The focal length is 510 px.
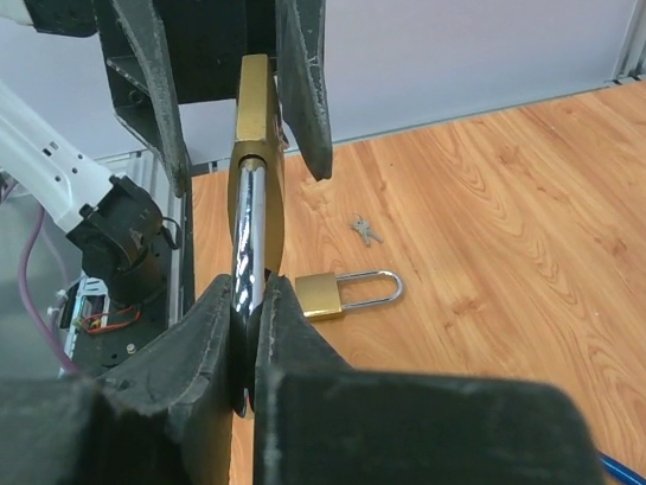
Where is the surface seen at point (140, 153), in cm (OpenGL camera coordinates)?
(-30.1, 14.6, -80.3)

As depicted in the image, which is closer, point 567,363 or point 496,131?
point 567,363

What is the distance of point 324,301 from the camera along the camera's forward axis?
0.55 m

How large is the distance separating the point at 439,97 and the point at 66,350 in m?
0.66

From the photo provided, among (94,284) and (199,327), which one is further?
(94,284)

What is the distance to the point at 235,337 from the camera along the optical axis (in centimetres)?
10.4

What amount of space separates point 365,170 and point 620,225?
0.30 meters

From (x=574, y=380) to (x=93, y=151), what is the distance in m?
0.72

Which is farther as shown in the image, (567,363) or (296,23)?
(567,363)

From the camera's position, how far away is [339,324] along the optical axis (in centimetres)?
53.9

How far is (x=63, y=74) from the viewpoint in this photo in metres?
0.69

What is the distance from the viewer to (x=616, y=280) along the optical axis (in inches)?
21.65

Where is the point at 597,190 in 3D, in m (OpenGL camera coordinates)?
(0.326, 0.063, -0.645)

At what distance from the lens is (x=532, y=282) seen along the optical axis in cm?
55.7

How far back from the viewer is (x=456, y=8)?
2.430ft

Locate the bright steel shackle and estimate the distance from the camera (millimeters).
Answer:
[248, 218], 140 millimeters

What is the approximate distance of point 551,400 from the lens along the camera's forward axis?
1.44 inches

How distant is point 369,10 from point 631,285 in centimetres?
47.4
